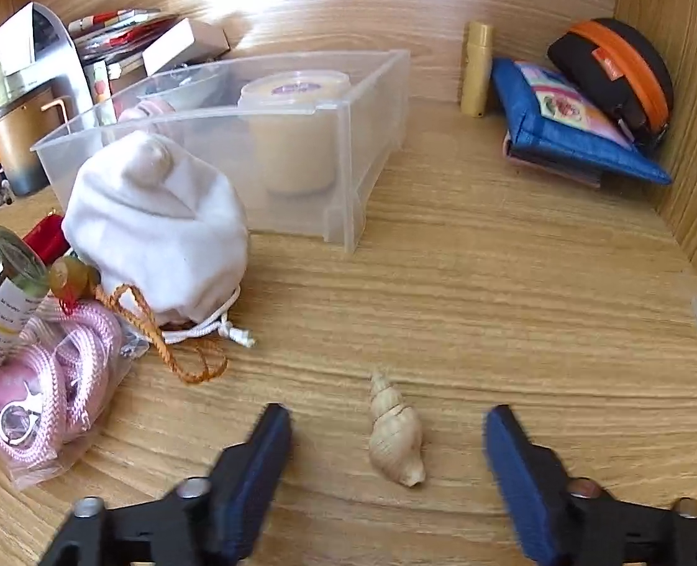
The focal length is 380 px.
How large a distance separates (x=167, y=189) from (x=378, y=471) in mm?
125

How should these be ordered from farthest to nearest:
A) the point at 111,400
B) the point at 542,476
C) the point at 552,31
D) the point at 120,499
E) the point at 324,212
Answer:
the point at 552,31 > the point at 324,212 > the point at 111,400 > the point at 120,499 > the point at 542,476

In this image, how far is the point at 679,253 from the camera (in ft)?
0.628

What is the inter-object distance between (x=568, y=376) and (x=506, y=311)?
0.136ft

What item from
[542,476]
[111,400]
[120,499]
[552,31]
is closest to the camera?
[542,476]

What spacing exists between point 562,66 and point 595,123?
0.098 meters

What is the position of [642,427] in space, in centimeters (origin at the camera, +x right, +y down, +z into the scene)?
(11.5, 5.5, 11.0)

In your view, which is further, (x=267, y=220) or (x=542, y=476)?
(x=267, y=220)

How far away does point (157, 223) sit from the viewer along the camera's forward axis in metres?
0.129

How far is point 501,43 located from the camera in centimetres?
33.1

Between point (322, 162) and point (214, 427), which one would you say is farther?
point (322, 162)

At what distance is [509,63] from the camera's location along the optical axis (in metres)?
0.300

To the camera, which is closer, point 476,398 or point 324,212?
point 476,398

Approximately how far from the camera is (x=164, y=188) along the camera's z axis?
130 millimetres

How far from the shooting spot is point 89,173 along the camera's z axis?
0.390 ft

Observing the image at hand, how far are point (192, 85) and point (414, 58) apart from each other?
232 mm

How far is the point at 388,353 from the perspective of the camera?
0.148 m

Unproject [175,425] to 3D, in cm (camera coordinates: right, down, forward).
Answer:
(-6.7, 5.2, 12.8)

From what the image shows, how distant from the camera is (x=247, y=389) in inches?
5.46

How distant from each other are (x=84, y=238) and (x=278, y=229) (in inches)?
4.08

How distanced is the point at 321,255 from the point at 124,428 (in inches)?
4.91

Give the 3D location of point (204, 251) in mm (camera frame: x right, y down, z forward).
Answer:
(-54, -12, 137)

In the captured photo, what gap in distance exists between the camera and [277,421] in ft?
0.341
